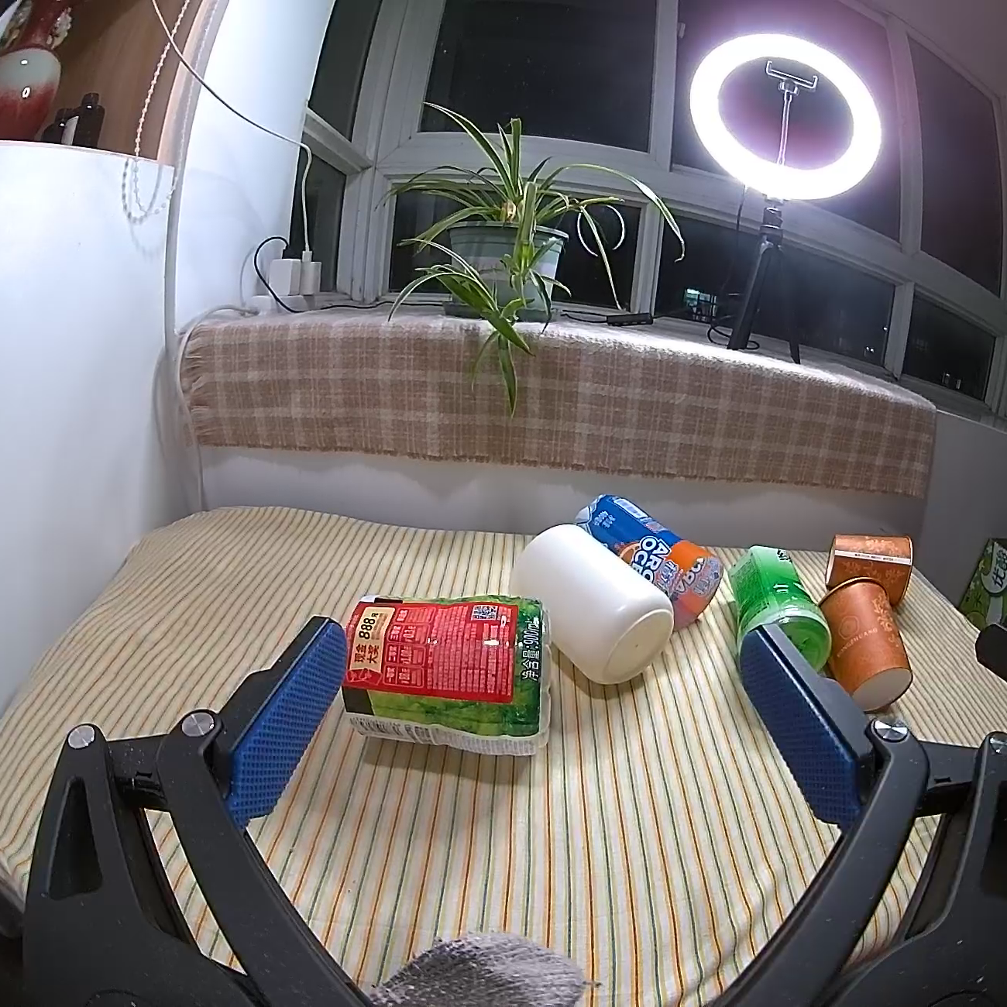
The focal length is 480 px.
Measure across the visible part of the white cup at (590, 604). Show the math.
True size ≈ 11.0 cm
Edges: (525, 549), (653, 658)
Size in pixels = √((653 - 525)² + (658 - 549)²) = 168 px
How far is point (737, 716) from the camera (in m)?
0.27
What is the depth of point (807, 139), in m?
0.42
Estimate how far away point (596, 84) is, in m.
0.90
